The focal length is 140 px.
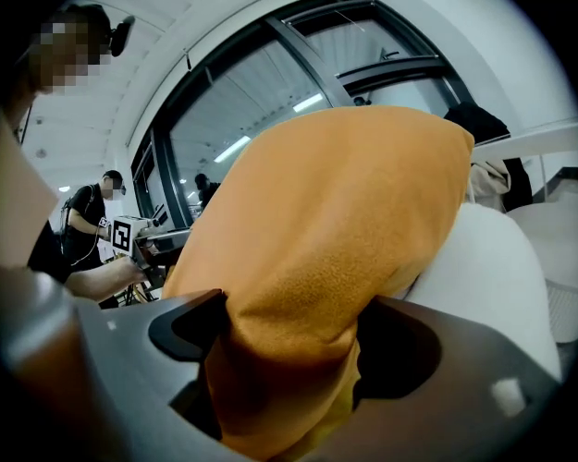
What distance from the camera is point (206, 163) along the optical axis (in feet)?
12.03

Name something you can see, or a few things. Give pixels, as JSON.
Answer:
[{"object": "pillow", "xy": [336, 237]}]

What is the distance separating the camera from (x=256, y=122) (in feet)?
9.71

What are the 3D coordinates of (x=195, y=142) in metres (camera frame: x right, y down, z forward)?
(-2.205, -2.083, 2.603)

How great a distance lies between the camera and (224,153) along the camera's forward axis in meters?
3.21

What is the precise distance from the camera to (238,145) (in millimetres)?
3119

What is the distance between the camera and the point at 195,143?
262.5 centimetres

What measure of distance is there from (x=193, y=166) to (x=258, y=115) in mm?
2388

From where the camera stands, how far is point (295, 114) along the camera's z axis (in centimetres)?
296.2

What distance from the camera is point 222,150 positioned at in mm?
3465

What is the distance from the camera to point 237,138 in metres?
3.26

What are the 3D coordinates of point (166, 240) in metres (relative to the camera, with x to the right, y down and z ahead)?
(-0.221, 0.018, 0.206)
